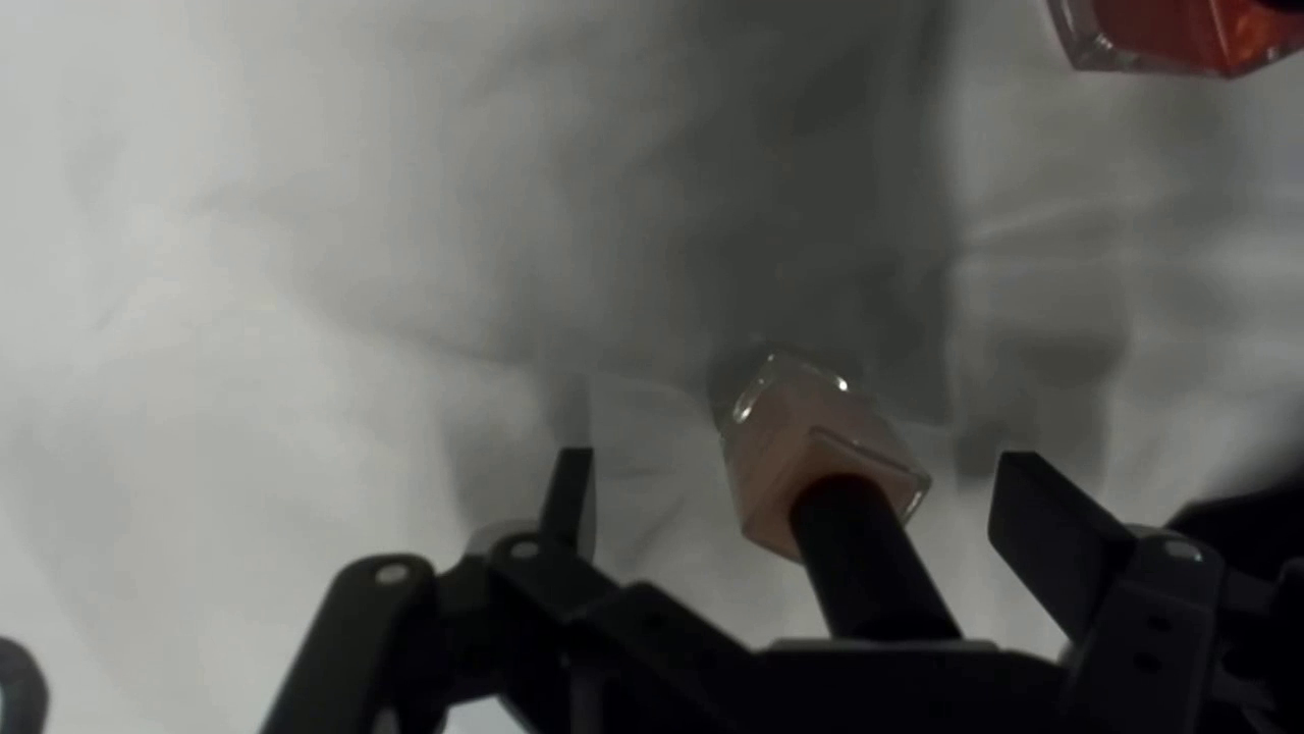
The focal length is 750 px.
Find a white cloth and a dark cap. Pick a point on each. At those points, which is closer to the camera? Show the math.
White cloth: pixel (255, 357), depth ≈ 16.5 cm
Dark cap: pixel (862, 556), depth ≈ 12.1 cm
Compare the depths: 12.1 < 16.5
Closer to the camera: dark cap
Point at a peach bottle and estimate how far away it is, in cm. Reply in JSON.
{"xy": [800, 433], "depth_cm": 14.0}
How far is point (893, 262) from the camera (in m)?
0.160
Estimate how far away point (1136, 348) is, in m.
0.168
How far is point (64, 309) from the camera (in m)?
0.160
